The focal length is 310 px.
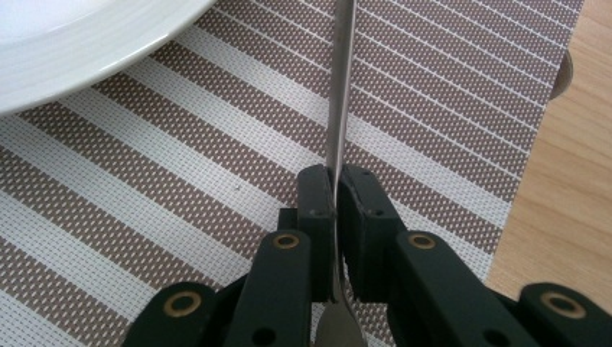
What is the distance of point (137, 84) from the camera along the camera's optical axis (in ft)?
0.396

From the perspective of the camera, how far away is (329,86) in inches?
5.07

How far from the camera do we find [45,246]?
10.1 cm

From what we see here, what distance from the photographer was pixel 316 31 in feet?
0.447

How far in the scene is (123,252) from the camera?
10.3cm

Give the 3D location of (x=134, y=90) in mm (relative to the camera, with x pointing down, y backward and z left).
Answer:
(-32, -120, 65)

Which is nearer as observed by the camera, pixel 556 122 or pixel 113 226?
pixel 113 226

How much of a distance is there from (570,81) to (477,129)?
0.187 ft

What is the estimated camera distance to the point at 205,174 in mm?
113

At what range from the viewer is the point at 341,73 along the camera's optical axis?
0.125m

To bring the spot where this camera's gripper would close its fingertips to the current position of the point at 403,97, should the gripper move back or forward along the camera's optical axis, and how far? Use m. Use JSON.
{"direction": "forward", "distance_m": 0.018}

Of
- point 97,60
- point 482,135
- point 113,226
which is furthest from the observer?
point 482,135

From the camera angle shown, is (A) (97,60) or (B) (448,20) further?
(B) (448,20)

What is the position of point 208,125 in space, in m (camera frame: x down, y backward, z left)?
(-0.018, -0.119, 0.037)

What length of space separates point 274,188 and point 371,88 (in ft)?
0.192

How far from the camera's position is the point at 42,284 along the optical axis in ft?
0.320

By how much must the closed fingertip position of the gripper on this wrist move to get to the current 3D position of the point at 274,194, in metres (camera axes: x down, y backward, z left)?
(0.001, -0.001, 0.020)

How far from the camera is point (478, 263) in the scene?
11.4cm

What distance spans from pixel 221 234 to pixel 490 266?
0.097m

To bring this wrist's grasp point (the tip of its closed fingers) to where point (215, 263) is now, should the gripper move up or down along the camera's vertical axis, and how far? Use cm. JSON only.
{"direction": "down", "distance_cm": 2.4}

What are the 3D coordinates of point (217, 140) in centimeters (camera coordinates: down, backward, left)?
(-1.2, -11.7, 3.3)

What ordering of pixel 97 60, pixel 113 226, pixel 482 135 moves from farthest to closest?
1. pixel 482 135
2. pixel 113 226
3. pixel 97 60

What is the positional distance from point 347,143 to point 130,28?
7.9 centimetres

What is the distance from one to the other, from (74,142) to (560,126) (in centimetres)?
19.5

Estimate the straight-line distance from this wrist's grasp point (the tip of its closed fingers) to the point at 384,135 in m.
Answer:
0.034

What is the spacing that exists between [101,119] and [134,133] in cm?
1.4

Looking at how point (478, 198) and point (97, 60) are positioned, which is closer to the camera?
point (97, 60)
